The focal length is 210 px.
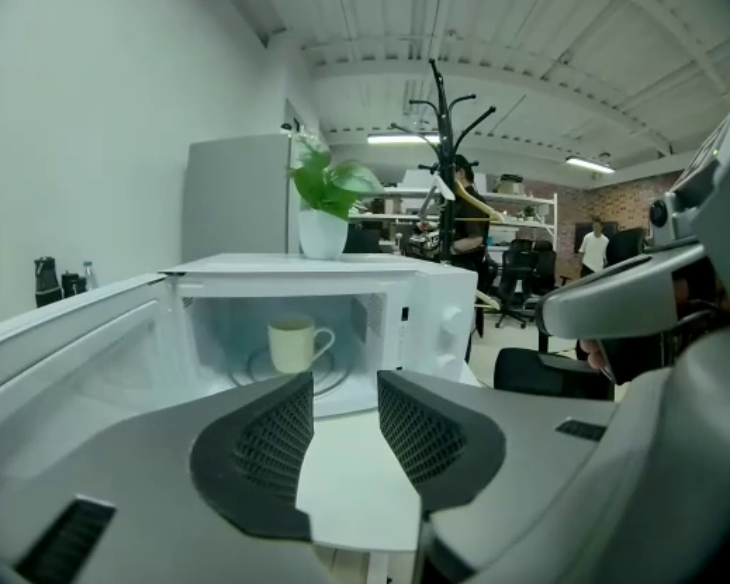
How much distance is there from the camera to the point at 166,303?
184mm

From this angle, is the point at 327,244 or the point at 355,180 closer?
the point at 355,180

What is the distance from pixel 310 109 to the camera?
160.2 cm

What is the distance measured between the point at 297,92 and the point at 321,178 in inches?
72.78

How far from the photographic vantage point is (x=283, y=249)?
30.49 inches

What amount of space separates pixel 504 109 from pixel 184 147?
3.426 metres

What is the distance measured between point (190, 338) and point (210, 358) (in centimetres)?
10.8

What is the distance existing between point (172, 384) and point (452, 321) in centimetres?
37.5

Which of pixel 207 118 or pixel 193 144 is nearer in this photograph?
pixel 193 144

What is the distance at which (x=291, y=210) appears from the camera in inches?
28.93

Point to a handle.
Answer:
[331,335]

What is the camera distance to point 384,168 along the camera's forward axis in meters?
3.238

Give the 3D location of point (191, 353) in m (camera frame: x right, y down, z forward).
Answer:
(-0.231, 0.091, 0.234)

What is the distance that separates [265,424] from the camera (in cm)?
7.4

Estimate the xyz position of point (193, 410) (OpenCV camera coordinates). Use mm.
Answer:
(-64, 48, 63)

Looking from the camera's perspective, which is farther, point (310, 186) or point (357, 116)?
point (357, 116)

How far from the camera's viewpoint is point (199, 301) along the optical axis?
267 mm

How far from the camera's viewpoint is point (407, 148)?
3090mm
